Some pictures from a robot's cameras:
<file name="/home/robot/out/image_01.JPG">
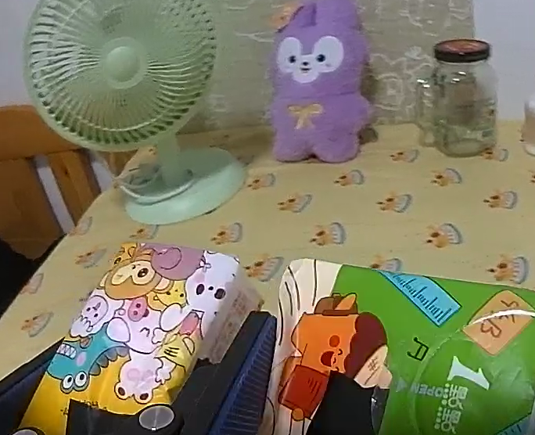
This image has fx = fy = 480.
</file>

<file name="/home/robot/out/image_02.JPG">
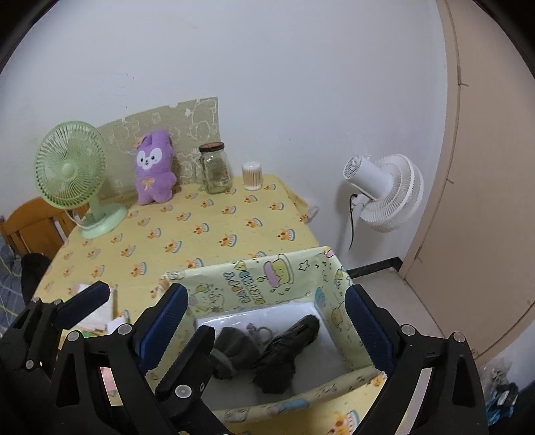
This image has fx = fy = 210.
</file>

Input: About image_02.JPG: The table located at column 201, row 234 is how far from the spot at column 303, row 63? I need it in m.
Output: 0.602
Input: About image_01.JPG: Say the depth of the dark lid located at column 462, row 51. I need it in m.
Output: 0.508
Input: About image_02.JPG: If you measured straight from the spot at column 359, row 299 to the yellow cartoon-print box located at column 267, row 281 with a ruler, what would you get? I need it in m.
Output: 0.148
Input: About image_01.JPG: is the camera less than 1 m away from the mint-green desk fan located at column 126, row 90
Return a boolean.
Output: True
